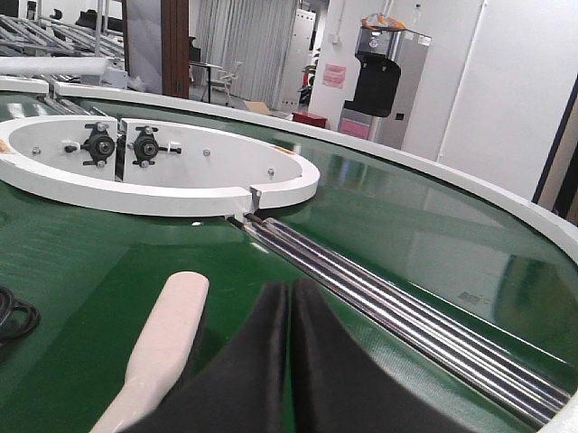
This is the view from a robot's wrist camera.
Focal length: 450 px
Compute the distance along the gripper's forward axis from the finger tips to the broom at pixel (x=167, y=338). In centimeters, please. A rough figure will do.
16 cm

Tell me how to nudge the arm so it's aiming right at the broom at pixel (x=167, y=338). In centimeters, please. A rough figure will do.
Left 8 cm, down 13 cm

